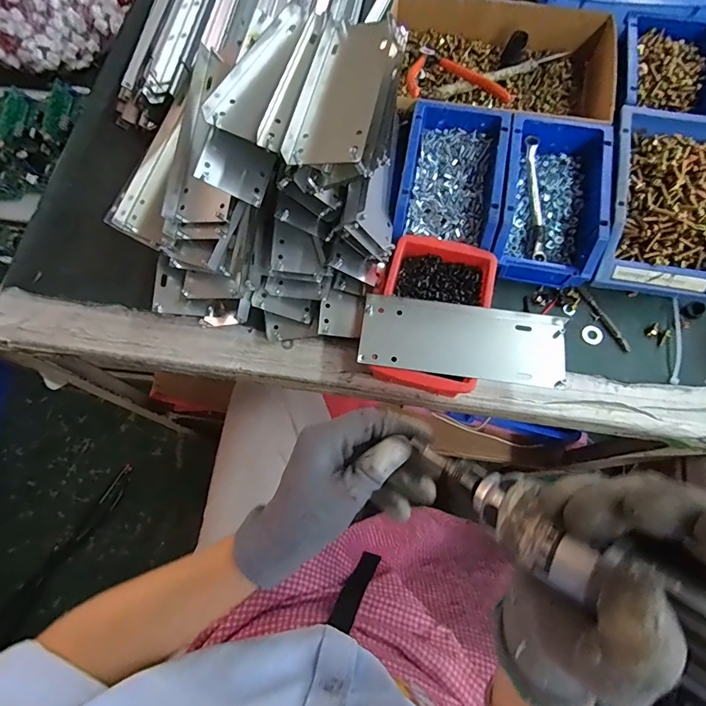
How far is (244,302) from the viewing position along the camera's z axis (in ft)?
1.39

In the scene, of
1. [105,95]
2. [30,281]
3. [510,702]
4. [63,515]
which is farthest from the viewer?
[63,515]

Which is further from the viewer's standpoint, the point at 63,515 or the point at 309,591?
the point at 63,515

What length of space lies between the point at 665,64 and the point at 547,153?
0.17 meters

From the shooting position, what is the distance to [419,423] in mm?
314

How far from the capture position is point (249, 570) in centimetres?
29.1

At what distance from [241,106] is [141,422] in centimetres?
103.5

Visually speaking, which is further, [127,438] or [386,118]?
[127,438]

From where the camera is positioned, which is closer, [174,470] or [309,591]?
[309,591]

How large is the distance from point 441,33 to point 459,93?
0.10 metres

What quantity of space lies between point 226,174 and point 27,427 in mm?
1196

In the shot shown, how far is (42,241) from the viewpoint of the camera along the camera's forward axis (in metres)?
0.48

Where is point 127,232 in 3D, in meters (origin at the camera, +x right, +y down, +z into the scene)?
(-0.222, -0.118, 0.426)

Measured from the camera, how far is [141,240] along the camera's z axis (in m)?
0.43

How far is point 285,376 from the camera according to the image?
0.44 meters

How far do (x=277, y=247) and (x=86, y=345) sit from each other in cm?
22.5

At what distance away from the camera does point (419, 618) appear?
508 mm

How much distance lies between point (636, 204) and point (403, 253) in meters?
0.23

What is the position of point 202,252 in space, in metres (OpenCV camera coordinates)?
(-0.148, -0.098, 0.425)

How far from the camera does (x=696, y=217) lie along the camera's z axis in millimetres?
419

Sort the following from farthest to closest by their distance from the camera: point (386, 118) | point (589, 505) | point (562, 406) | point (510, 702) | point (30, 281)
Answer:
point (30, 281)
point (562, 406)
point (386, 118)
point (510, 702)
point (589, 505)

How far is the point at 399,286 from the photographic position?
42.9cm

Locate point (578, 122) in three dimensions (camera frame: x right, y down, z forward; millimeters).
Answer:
(235, -240, 452)
